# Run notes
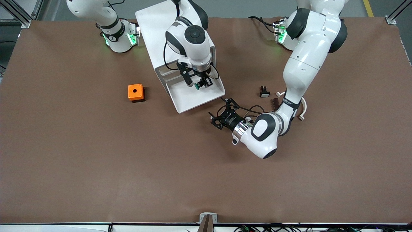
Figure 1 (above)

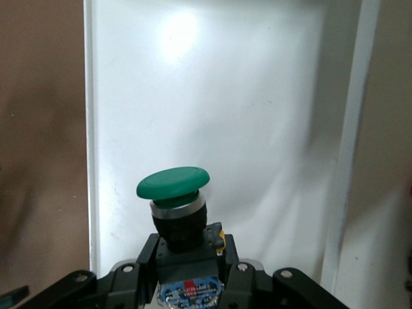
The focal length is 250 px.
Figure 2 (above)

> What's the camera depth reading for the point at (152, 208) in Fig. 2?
13.1 centimeters.
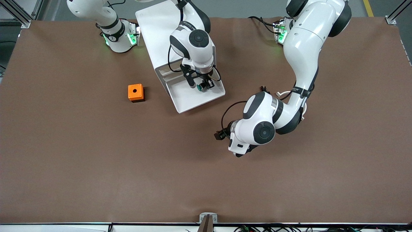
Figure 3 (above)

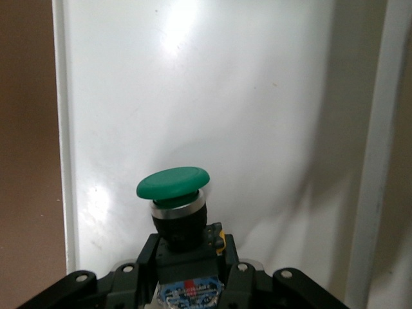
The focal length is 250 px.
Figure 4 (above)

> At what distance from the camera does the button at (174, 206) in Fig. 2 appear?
12.7 centimeters.
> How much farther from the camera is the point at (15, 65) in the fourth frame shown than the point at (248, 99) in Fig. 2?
4.5 centimeters.
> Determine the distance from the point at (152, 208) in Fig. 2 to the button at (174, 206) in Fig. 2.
1.3 centimeters.
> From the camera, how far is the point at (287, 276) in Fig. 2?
10.5 centimeters.
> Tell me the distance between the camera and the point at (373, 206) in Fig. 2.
16.3 centimeters.
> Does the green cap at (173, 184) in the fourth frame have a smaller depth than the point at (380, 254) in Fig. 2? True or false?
True.
